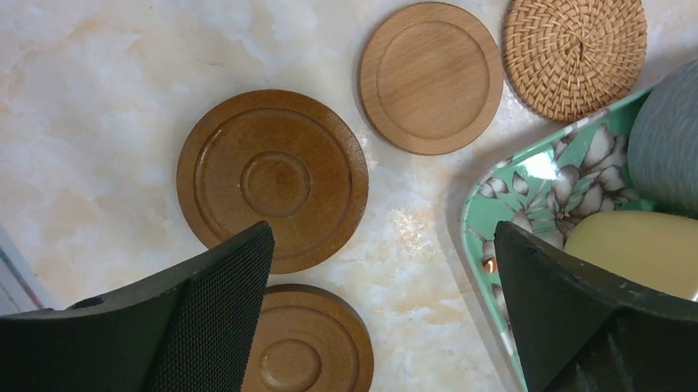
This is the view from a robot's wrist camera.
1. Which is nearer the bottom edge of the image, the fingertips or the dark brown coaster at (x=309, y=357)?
The dark brown coaster at (x=309, y=357)
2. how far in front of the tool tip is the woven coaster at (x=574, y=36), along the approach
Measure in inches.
5.6 inches
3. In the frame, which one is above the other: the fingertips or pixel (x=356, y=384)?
The fingertips
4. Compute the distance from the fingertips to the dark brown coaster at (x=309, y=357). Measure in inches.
5.8 inches
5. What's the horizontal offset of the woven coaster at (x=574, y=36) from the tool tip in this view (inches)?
Right 4.7 inches
